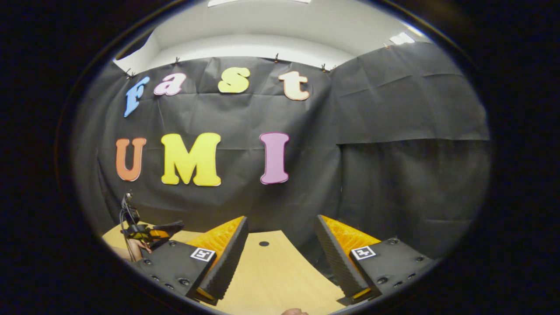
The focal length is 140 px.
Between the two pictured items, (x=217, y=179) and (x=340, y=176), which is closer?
(x=217, y=179)

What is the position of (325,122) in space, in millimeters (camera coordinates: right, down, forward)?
(340, -375, 890)

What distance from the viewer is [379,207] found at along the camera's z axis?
636 mm

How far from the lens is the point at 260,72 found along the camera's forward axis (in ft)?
2.471

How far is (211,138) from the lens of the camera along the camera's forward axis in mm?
691

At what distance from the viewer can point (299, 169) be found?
85.6cm

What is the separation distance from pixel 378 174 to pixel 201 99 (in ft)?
3.692

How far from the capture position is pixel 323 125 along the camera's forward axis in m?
0.889

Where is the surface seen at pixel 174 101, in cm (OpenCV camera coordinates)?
(-60.3, -47.3, 59.8)

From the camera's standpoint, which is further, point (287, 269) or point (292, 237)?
point (292, 237)

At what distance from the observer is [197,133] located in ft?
2.194

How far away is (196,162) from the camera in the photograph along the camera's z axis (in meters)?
0.674

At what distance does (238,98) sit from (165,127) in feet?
1.546

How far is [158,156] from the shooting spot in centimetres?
60.1

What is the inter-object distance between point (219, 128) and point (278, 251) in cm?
79.2

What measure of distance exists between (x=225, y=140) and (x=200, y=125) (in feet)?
0.596

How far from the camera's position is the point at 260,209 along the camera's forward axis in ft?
2.605

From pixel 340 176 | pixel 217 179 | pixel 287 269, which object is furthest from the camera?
pixel 340 176

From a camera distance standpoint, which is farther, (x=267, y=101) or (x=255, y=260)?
(x=267, y=101)

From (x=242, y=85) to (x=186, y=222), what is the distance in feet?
3.263

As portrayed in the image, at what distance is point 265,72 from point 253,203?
3.154ft

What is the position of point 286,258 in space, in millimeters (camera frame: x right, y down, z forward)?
(54, 466, 560)

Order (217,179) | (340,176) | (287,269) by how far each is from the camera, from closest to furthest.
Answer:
1. (287,269)
2. (217,179)
3. (340,176)
